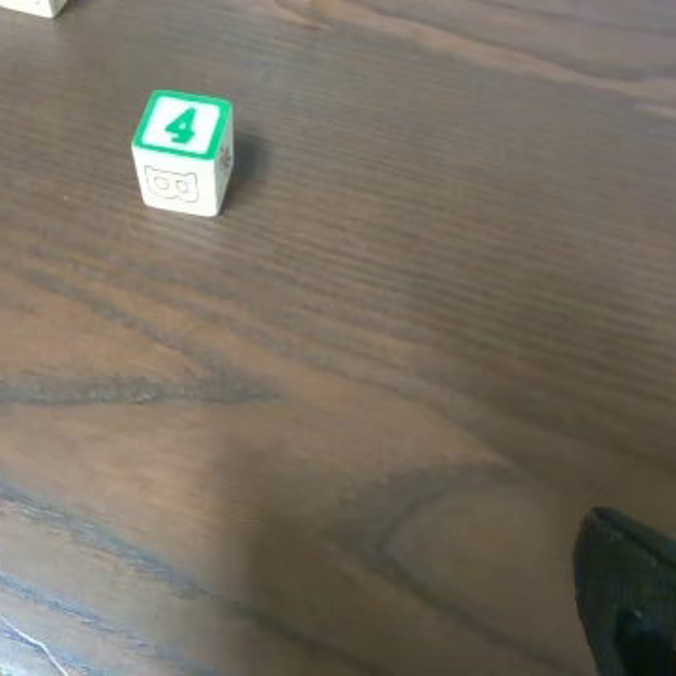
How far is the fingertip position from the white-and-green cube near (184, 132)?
158 mm
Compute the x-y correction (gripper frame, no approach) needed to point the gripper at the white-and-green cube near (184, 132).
30 mm to the left and 48 mm up
